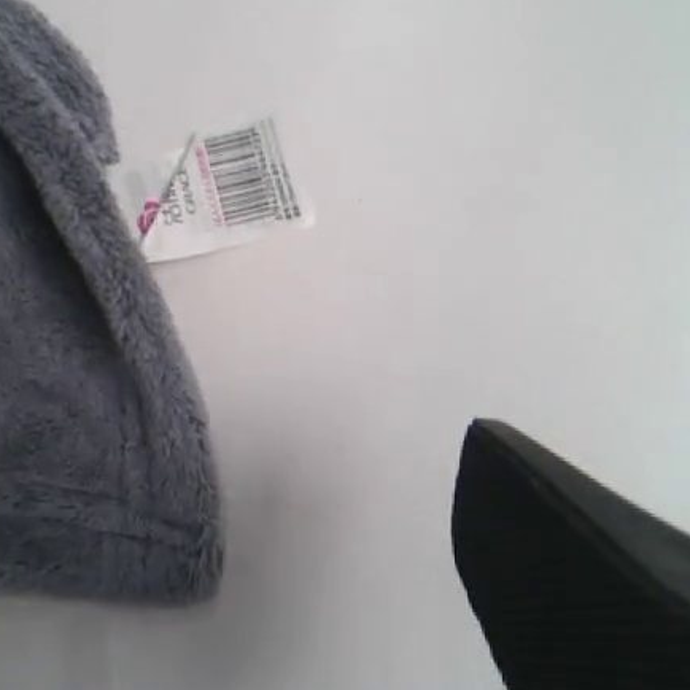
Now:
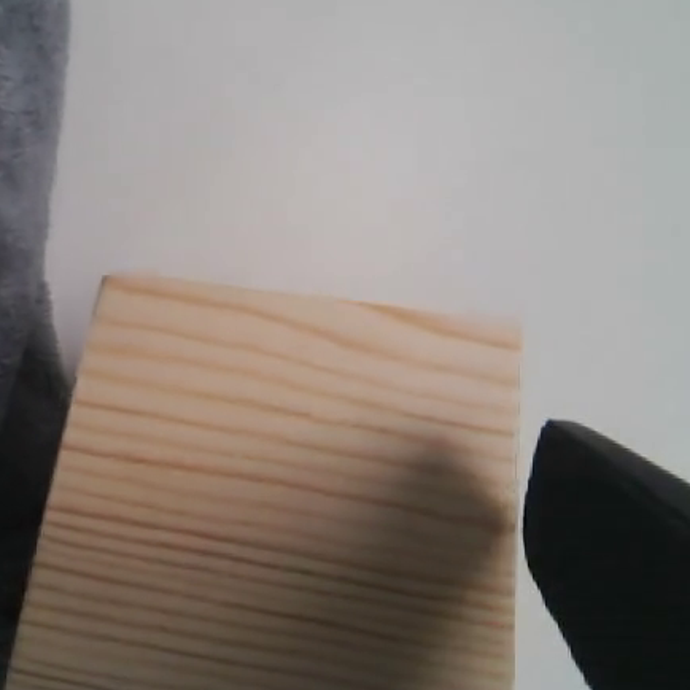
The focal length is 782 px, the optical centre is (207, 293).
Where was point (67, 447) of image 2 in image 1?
out of view
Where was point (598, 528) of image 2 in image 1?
on the gripper
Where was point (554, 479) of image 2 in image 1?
on the gripper
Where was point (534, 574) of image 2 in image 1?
on the gripper
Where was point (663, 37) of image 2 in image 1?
out of view
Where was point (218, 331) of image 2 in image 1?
out of view
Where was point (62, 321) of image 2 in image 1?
out of view
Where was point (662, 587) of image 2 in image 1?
on the gripper
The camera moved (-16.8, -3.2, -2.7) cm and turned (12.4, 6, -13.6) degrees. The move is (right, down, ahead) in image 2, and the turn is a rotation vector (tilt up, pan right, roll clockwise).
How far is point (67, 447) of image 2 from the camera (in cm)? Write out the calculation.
Same point in image 1: out of view, so can't triangulate
Depth ≈ 13.7 cm
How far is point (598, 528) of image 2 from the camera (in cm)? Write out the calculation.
Same point in image 1: it moves with the camera, so can't triangulate
Depth ≈ 10.1 cm
